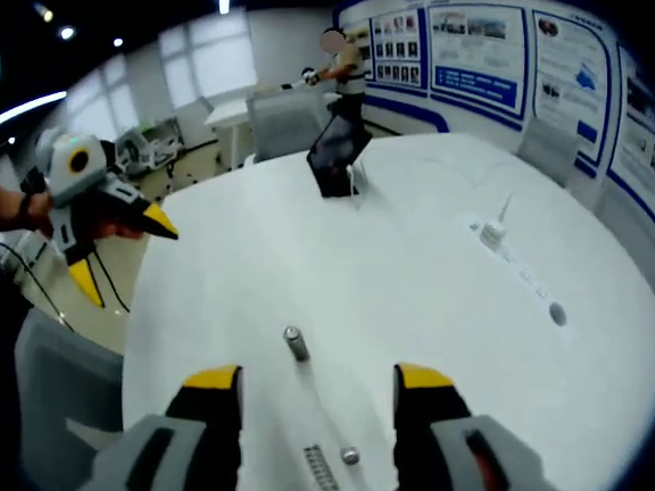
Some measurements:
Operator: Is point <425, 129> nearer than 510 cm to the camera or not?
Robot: yes
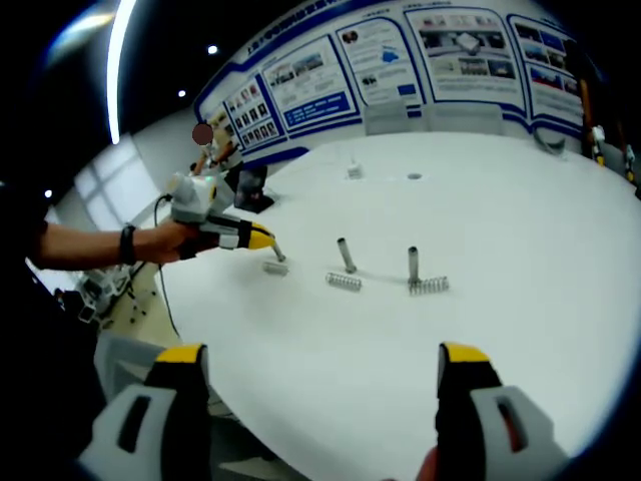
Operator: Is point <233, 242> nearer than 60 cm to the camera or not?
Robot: yes
